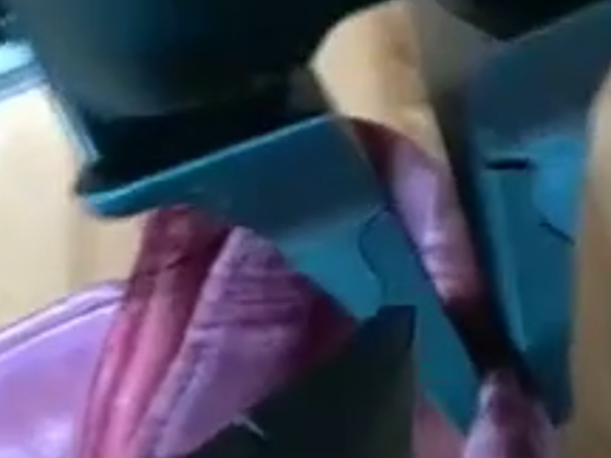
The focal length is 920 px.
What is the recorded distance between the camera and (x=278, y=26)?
2.43 inches

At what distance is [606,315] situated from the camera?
0.193 meters

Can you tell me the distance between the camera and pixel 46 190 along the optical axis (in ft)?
0.933

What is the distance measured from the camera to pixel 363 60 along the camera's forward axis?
9.86 inches

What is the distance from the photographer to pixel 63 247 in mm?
275

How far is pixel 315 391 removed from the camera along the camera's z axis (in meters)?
0.084
